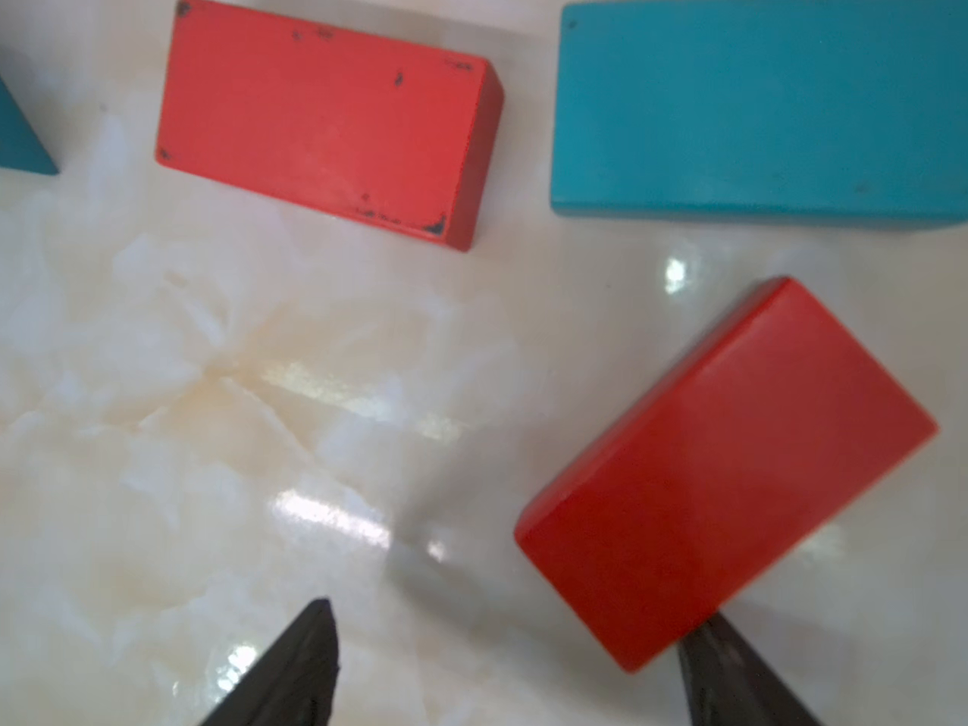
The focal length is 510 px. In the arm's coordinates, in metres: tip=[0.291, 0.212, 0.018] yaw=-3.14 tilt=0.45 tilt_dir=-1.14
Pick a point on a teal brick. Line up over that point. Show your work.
Teal brick: at (763, 106)
Spot straight below the gripper: (520, 605)
Gap right in the image ≈ 0.039 m
Gap up in the image ≈ 0.085 m
Image right, in the arm's axes = (cos(yaw), sin(yaw)) = (cos(-3.14), sin(-3.14)) = (-1.000, -0.002)
Image up, in the arm's axes = (-sin(yaw), cos(yaw)) = (0.002, -1.000)
Move = gap right × image right + gap up × image up = 0.039 × (-1.000, -0.002) + 0.085 × (0.002, -1.000) = (-0.039, -0.085) m
Target = tip + move = (0.291, 0.212) + (-0.039, -0.085) = (0.252, 0.127) m
Distance to move = √((-0.039)² + (-0.085)²) = 0.094 m
Lined up before moving (within 0.02 m)? 0.094 ≥ 0.02, so no
